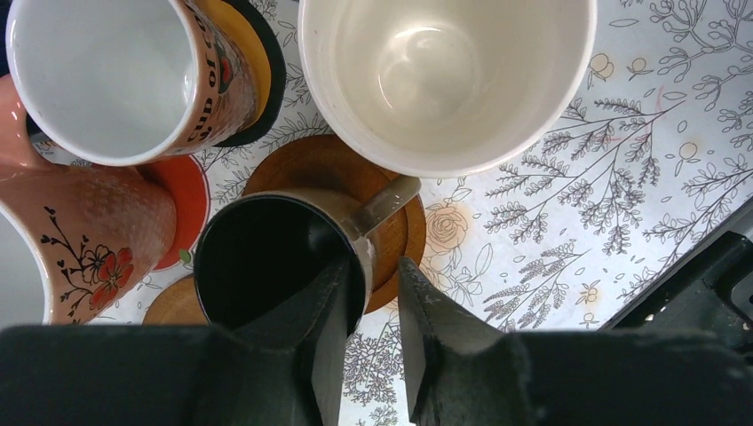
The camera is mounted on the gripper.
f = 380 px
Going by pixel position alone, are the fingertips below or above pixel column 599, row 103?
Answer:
below
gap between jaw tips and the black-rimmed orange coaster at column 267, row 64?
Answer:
132 mm
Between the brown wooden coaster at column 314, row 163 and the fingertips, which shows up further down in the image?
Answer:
the fingertips
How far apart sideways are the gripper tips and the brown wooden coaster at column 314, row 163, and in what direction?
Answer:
left 33 mm
